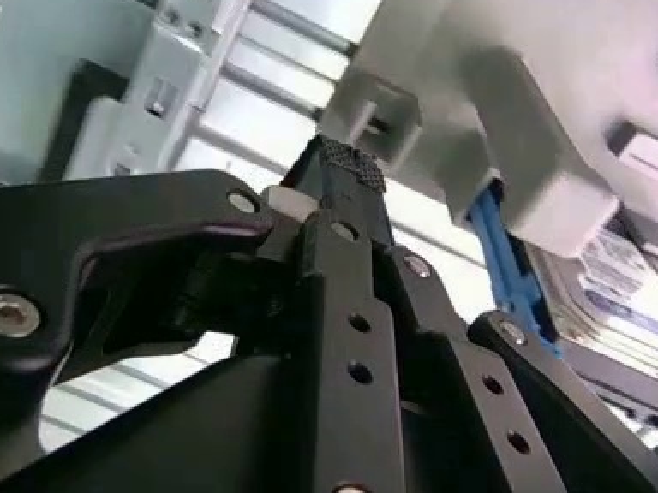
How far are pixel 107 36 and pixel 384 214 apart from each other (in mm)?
106

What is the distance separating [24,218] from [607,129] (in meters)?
0.338

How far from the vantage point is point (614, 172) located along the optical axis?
1.224 feet

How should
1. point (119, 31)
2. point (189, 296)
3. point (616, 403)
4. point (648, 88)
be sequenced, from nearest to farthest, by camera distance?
point (189, 296)
point (119, 31)
point (616, 403)
point (648, 88)

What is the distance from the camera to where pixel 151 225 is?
9.4 cm

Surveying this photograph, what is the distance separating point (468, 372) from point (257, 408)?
0.103ft

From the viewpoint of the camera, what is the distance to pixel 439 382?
0.322 ft

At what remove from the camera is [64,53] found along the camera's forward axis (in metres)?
0.195

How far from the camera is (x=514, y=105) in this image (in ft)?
0.970

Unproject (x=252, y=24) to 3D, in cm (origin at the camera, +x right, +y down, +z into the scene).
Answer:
(-3.9, -11.4, 34.4)

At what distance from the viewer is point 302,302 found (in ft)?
0.319

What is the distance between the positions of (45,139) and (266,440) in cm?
16.6

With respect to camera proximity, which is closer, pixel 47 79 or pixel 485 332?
pixel 485 332

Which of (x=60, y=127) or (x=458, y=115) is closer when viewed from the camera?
(x=60, y=127)

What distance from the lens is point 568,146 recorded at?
24.6 centimetres

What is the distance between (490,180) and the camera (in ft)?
1.134

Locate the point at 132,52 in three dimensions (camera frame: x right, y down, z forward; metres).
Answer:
(-0.057, -0.057, 0.193)

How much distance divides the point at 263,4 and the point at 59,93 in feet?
0.537

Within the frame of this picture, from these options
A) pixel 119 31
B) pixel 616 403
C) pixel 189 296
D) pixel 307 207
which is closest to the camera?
pixel 189 296

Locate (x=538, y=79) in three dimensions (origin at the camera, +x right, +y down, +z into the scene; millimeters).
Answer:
(106, -85, 348)

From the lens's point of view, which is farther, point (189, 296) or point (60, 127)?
point (60, 127)

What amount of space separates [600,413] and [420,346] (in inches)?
1.16

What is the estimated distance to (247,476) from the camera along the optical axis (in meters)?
0.072
